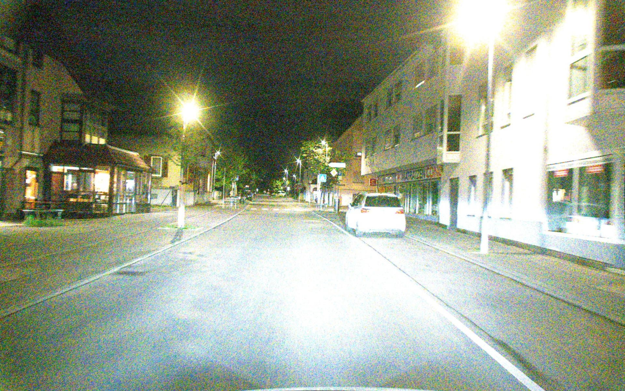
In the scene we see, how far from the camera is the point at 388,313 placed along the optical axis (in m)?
7.02

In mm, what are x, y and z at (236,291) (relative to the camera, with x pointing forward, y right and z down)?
(8458, -1310, 1514)

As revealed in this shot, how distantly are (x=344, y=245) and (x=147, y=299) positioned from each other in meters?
8.86

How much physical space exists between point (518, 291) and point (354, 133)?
176 ft

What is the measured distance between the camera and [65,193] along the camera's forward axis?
26.8 metres

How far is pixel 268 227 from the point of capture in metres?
24.2

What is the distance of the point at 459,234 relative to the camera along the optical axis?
20.6 m

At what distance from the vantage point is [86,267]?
1025 centimetres

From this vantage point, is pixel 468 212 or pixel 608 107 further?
pixel 468 212

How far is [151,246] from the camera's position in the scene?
1432 centimetres

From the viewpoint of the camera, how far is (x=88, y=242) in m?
14.7

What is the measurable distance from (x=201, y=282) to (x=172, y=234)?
376 inches

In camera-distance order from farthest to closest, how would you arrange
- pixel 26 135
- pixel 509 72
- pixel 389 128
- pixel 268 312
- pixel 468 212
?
pixel 389 128 → pixel 26 135 → pixel 468 212 → pixel 509 72 → pixel 268 312

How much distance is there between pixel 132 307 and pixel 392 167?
3011 cm

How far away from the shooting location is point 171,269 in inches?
416

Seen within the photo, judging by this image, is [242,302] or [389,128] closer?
[242,302]

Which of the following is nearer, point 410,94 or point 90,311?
point 90,311

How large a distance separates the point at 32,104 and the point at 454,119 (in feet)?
65.7

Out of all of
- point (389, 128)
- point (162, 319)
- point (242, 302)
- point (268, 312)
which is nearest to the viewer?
point (162, 319)

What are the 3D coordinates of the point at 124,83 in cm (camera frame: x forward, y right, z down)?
(4483, -1648, -887)

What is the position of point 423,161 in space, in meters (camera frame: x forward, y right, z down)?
(29.19, 5.91, -1.66)

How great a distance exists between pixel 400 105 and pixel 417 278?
25770 millimetres

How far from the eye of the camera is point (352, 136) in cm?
6164
